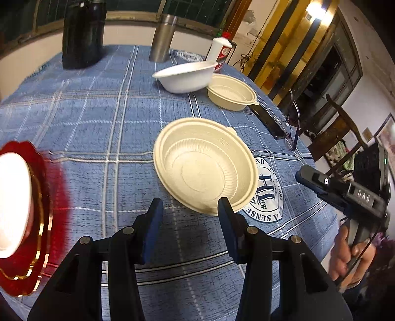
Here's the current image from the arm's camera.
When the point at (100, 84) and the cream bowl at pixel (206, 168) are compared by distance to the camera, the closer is the cream bowl at pixel (206, 168).
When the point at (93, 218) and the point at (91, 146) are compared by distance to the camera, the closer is the point at (93, 218).
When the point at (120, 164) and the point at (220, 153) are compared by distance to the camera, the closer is the point at (120, 164).
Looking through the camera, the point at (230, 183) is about 214mm away.
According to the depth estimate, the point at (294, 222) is 227mm from the camera.
